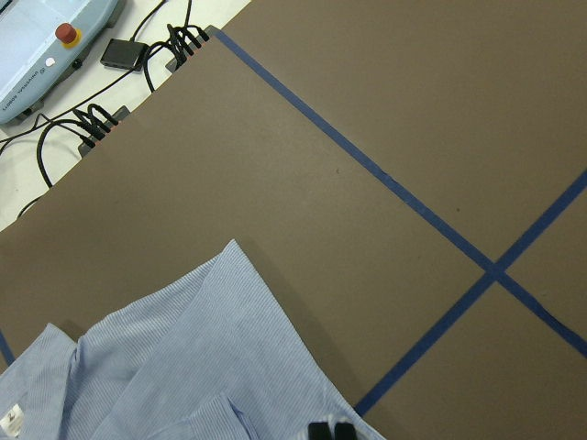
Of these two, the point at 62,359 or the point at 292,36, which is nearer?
the point at 62,359

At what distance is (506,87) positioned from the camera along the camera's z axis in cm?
40.4

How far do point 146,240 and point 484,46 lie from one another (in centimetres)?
39.6

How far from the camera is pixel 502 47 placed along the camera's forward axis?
41.8 cm

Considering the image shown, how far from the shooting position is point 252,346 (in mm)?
373

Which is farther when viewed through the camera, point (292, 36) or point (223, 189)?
point (292, 36)

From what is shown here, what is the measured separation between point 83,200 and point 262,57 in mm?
259

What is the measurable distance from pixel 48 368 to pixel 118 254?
0.411 ft

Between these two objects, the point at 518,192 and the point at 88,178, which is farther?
the point at 88,178

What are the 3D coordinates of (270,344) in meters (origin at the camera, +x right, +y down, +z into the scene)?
(-0.021, 0.109, 0.368)

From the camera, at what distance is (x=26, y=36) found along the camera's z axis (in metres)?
0.697

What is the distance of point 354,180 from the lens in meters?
0.410

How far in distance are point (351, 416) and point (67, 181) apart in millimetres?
399

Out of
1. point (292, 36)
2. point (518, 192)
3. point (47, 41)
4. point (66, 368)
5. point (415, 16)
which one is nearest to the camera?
point (518, 192)

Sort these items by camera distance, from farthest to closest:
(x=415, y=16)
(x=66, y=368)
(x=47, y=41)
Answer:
(x=47, y=41) > (x=415, y=16) > (x=66, y=368)

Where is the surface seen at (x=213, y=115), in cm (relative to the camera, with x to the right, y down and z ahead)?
(-9.1, -11.6, 47.3)

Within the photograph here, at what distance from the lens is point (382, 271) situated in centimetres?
37.7

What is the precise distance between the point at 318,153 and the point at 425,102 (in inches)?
4.56

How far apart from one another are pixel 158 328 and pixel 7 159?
1.502 ft

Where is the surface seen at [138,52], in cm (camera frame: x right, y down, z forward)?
(-23.9, -25.5, 65.1)

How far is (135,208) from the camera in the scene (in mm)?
458

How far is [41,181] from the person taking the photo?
2.085 ft

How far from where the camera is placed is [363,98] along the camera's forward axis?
43.6 centimetres
